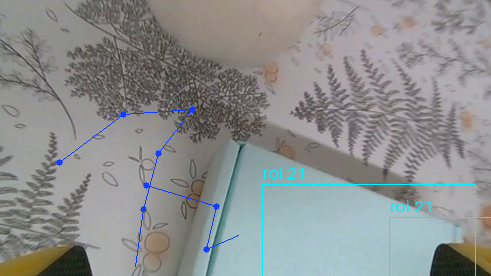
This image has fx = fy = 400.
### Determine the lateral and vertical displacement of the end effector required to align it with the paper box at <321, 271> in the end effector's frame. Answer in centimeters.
Right: 3.1 centimeters, down: 8.0 centimeters

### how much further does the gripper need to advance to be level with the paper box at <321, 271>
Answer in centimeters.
7.2 centimeters

